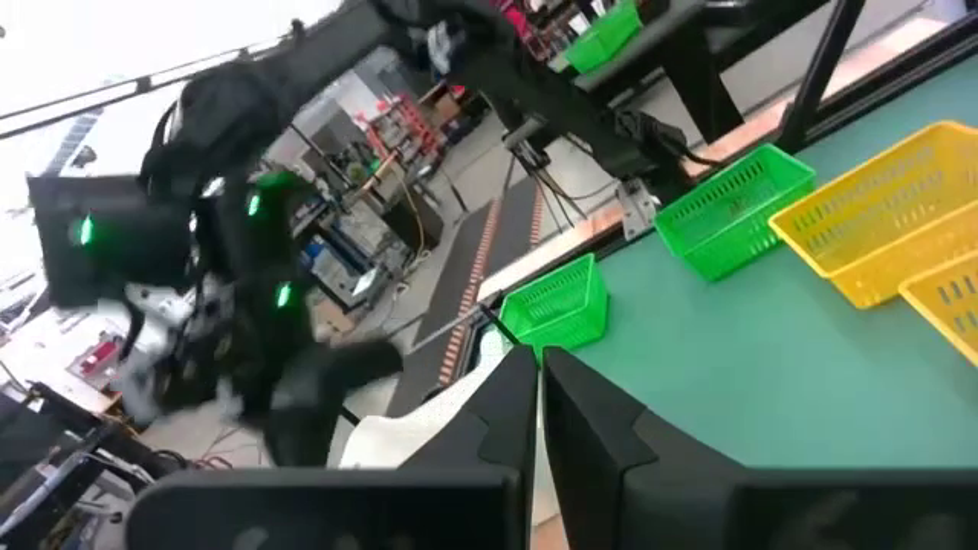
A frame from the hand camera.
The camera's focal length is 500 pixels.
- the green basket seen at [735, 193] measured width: 16.3 cm
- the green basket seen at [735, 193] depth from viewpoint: 58.7 cm
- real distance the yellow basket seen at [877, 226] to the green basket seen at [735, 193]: 17.0 cm
